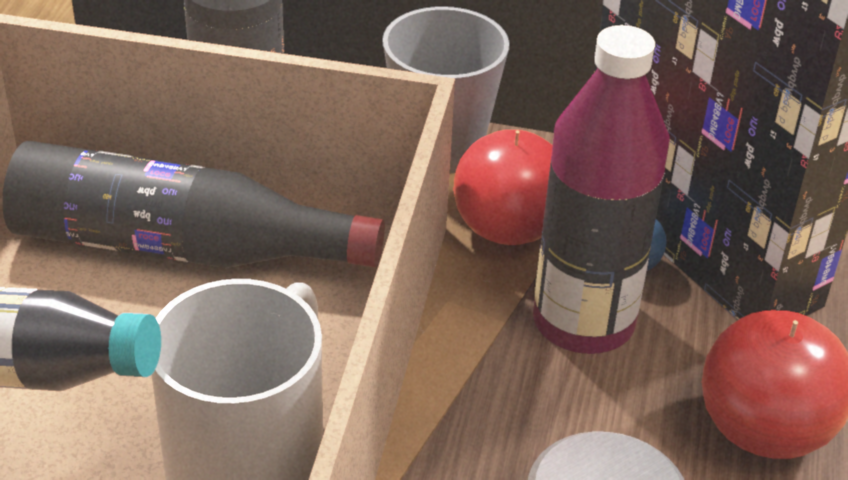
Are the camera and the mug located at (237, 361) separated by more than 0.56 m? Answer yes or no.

Yes.

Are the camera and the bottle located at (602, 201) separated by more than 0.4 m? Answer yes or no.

Yes.

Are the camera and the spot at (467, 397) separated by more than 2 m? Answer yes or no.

No.

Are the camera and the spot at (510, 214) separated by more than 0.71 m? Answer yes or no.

Yes.

